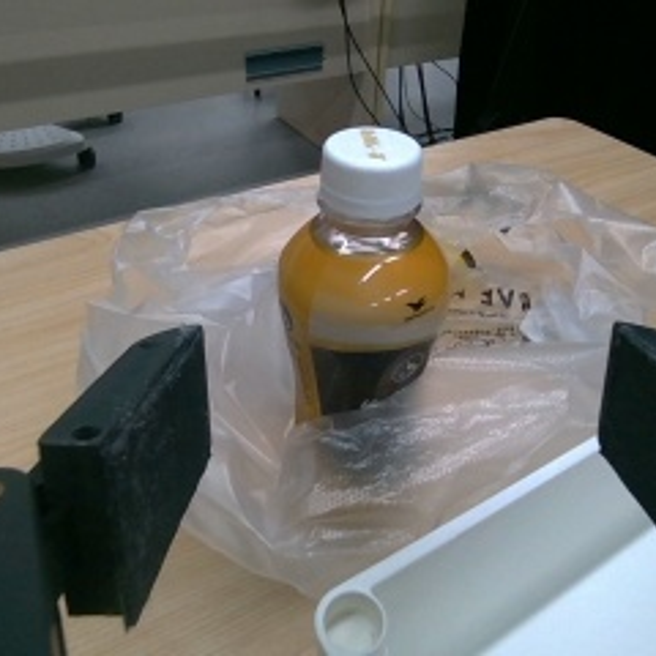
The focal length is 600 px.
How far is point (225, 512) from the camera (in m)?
0.171
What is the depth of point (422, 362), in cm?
19.6
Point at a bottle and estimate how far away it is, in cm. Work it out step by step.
Pixel: (367, 274)
Opposite edges: (342, 129), (379, 397)
Span in pixels = √((379 − 342)² + (397 − 129)²) = 271 px
Real span ≈ 8.5 cm
Depth = focal length × real span ÷ span in pixels = 600 × 8.5 ÷ 271 = 18.8 cm
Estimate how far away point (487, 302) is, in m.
0.366
